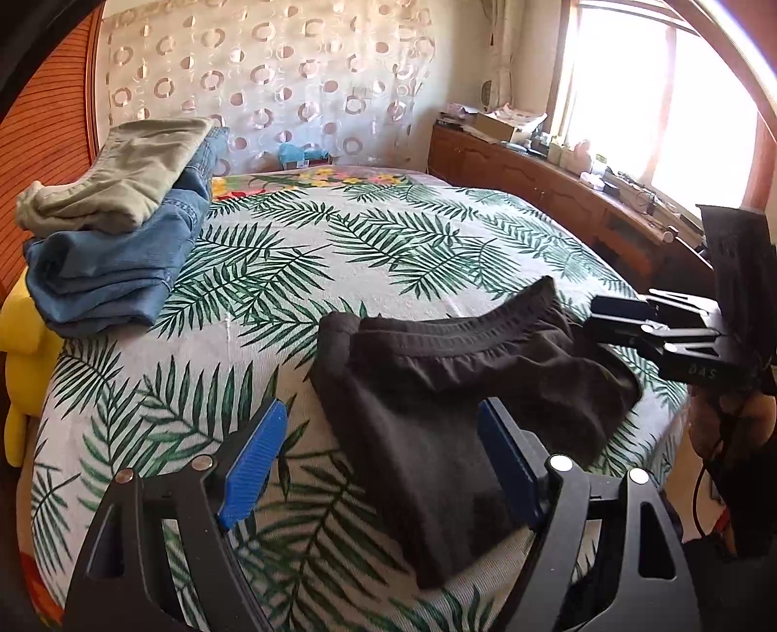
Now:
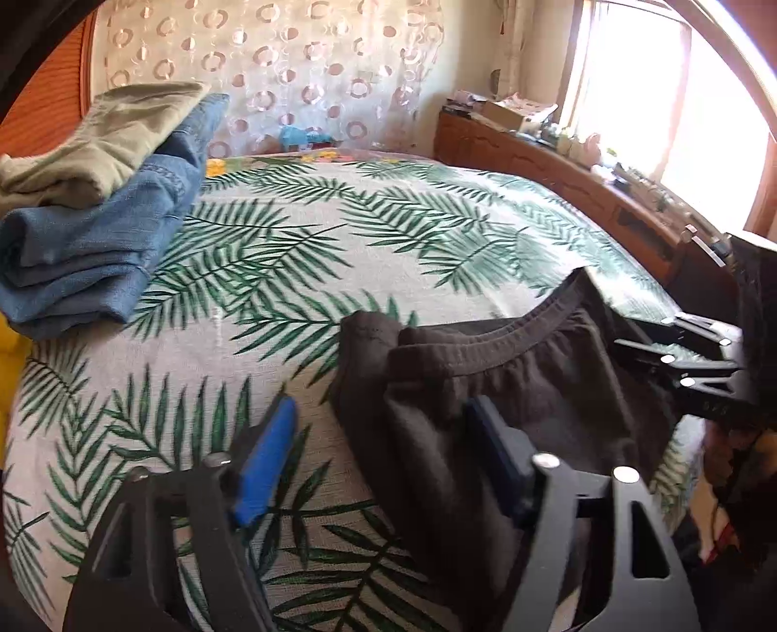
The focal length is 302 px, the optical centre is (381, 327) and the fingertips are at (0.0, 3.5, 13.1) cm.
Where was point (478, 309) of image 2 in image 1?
[435, 311]
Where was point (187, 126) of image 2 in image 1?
[196, 162]
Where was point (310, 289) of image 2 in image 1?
[299, 298]
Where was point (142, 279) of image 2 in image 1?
[165, 290]
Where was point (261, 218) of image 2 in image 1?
[261, 240]
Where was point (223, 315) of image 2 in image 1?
[232, 319]
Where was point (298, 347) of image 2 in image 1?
[288, 341]
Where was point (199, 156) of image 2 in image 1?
[207, 188]
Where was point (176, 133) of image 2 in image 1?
[187, 169]
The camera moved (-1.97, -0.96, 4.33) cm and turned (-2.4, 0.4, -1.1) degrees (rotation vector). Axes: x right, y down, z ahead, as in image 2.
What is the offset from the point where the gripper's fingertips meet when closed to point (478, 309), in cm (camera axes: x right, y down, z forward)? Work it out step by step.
Same point in image 1: (435, 311)
Lens distortion: small
Without the rotation = (435, 311) rotated by (2.4, -0.4, 1.1) degrees = (433, 299)
Parallax in x = 433 − 478 = -45 px
Pixels from centre = 433 − 381 = 52 px
Depth = (focal length × move right − pixels from centre × move ahead) / parallax = (302 × (-1.97) − 52 × 4.33) / (-45) = (-594.94 − 225.16) / (-45) = -820.1 / (-45) = 18.2 cm
Right of the camera ≈ 6.0 cm
Down from the camera ≈ -1.1 cm
From the fingertips = (right, down, depth) − fingertips = (6.0, -1.1, 18.2) − (0.0, 3.5, 13.1) = (6.0, -4.6, 5.1) cm
If I closed now, would that point be between the fingertips? no
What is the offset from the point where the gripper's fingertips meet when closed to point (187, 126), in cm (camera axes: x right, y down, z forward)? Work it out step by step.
Same point in image 1: (196, 162)
Lens distortion: too large to triangulate
Estimated depth ≈ 15.4 cm
Right of the camera ≈ -14.8 cm
Down from the camera ≈ -15.3 cm
From the fingertips = (right, down, depth) − fingertips = (-14.8, -15.3, 15.4) − (0.0, 3.5, 13.1) = (-14.8, -18.8, 2.3) cm
If I closed now, would that point be between the fingertips? no
